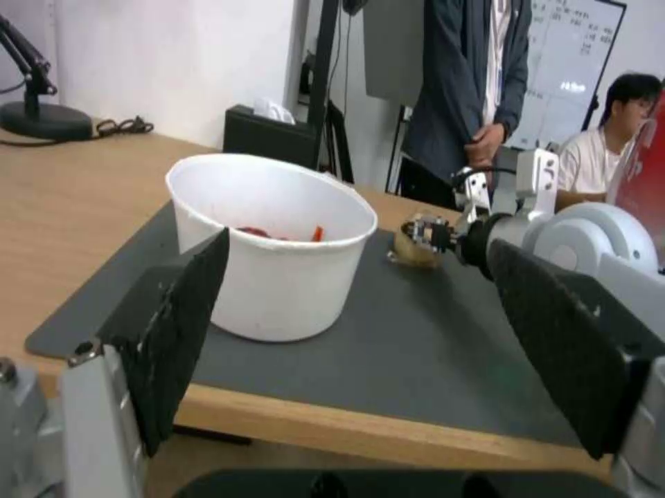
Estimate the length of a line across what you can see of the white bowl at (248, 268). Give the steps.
True size ≈ 22.2 cm
Opposite edges: (228, 330), (284, 162)
Size in pixels = sqrt((284 - 228)^2 + (330 - 162)^2) = 177 px
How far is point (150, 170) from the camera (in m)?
0.63
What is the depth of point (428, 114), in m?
1.23
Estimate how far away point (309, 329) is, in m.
0.34
